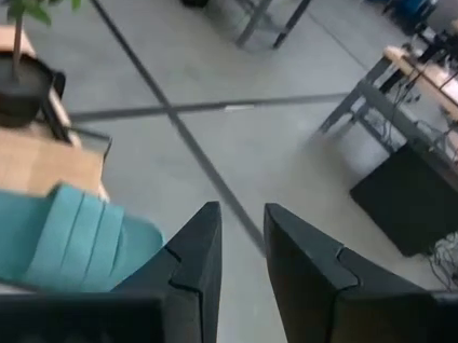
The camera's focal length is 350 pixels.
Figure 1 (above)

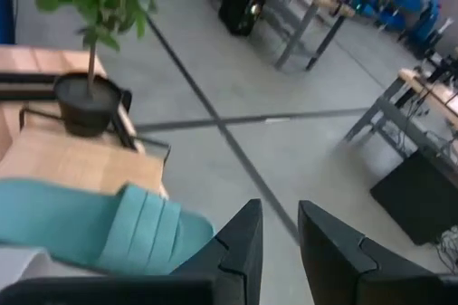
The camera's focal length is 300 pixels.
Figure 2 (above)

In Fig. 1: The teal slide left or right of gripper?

Left

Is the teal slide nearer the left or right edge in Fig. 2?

Left

